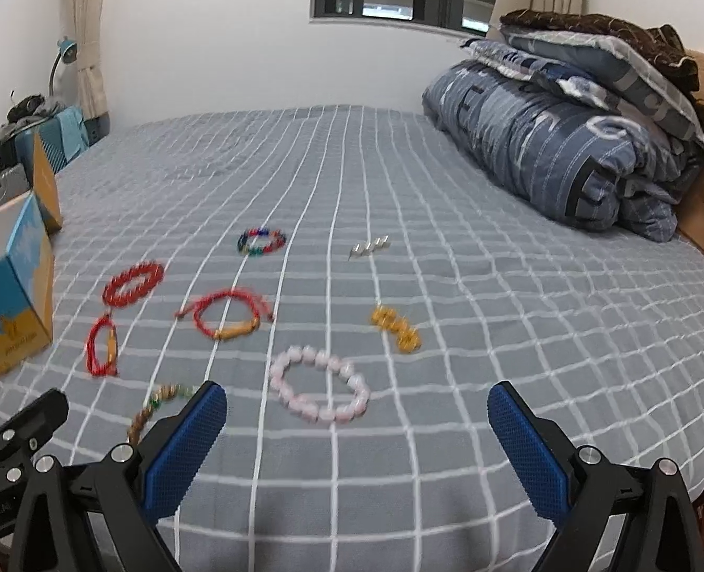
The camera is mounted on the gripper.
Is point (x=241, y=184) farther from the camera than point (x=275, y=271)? Yes
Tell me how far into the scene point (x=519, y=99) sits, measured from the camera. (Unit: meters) ~0.582 metres
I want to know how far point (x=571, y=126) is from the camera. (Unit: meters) ~0.431 metres
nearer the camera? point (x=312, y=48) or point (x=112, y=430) Point (x=112, y=430)
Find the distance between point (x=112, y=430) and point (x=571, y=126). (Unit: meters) ~0.739 metres
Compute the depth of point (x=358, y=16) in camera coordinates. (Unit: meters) ~0.921 metres
